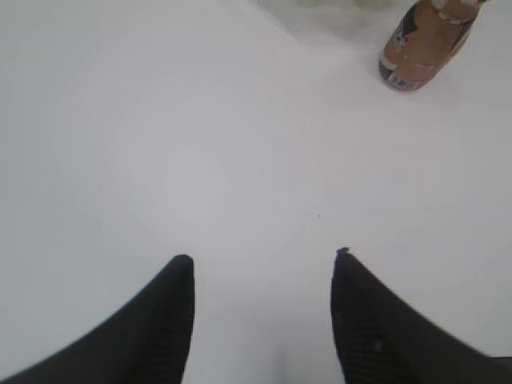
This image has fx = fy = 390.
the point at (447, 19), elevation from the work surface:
11 cm
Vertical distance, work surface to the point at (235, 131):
0 cm
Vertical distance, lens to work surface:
38 cm
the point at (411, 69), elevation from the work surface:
5 cm
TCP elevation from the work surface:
25 cm
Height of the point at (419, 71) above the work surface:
5 cm
